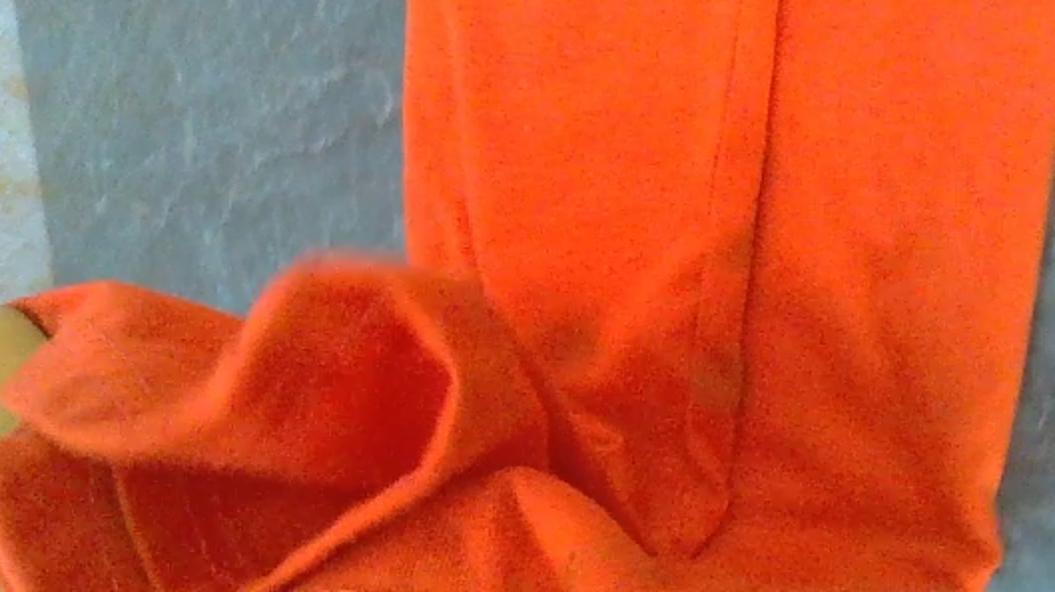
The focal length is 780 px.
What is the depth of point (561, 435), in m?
0.140
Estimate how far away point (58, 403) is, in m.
0.131
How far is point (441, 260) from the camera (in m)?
0.229
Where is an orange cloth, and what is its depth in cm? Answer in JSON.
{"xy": [683, 381], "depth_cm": 17.8}
